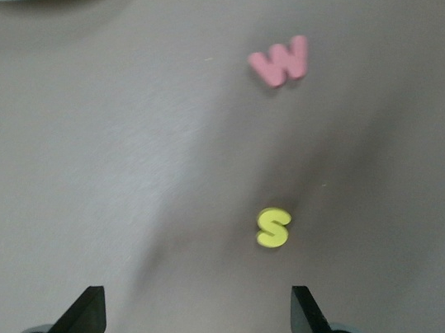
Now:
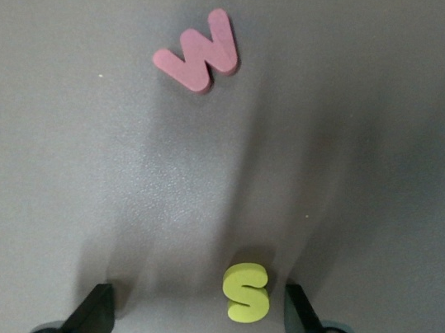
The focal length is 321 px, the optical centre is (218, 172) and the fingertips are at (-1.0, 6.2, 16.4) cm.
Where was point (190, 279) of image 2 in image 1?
[231, 217]
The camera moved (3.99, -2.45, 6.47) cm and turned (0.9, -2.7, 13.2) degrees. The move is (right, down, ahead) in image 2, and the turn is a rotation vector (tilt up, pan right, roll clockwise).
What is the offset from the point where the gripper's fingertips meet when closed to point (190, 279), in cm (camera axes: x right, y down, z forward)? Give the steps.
In image 1: (231, 217)
Lens distortion: small
Corrected for the turn = (231, 217) rotated by (-0.9, 2.7, -13.2) degrees = (257, 216)
Disparity in x = 257 - 190 = 67 px
Pixels from centre = 257 - 218 = 39 px
Depth = (focal length * move right - pixels from centre * move ahead) / disparity = (321 * 3.99 - 39 * 6.47) / 67 = (1280.79 - 252.33) / 67 = 1028.46 / 67 = 15.4 cm
Right of the camera = (x - centre x) * depth / focal length = (190 - 218) * 15.4 / 321 = -1.3 cm
Down from the camera = (y - centre y) * depth / focal length = (279 - 172) * 15.4 / 321 = 5.1 cm
From the fingertips = (right, down, depth) - fingertips = (-1.3, 5.1, 15.4) - (-1.0, 6.2, 16.4) = (-0.3, -1.1, -1.0) cm
Would closing now pinch that exact spot? maybe
